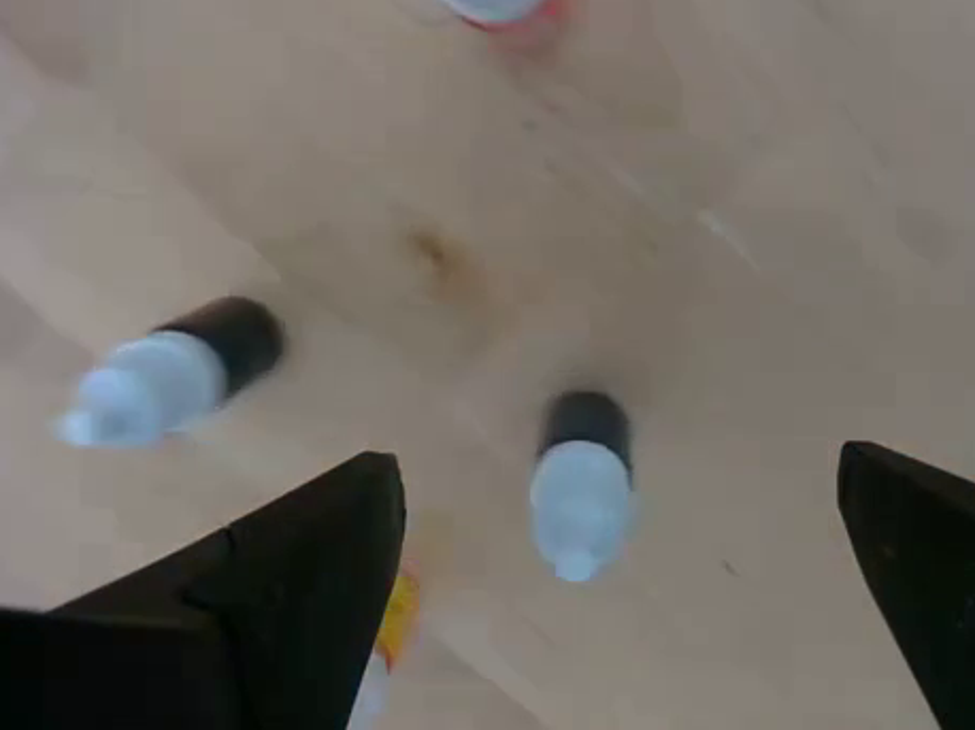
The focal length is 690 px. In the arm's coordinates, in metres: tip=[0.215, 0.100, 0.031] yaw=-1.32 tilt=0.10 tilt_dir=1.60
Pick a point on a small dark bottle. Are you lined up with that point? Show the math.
Small dark bottle: at (584, 475)
Spot straight below the gripper: (625, 377)
Error right in the image ≈ -0.006 m
Error up in the image ≈ -0.009 m
Image right, in the arm's axes = (cos(yaw), sin(yaw)) = (cos(-1.32), sin(-1.32)) = (0.248, -0.969)
Image up, in the arm's axes = (-sin(yaw), cos(yaw)) = (0.969, 0.248)
Move = error right · image right + error up · image up = -0.006 · (0.248, -0.969) + (-0.009) · (0.969, 0.248) = (-0.010, 0.004) m
New position = tip + move = (0.215, 0.100) + (-0.010, 0.004) = (0.205, 0.104) m
Length of the move = √((-0.010)² + 0.004²) = 0.011 m
Lined up (within 0.02 m)? 0.011 < 0.02, so yes
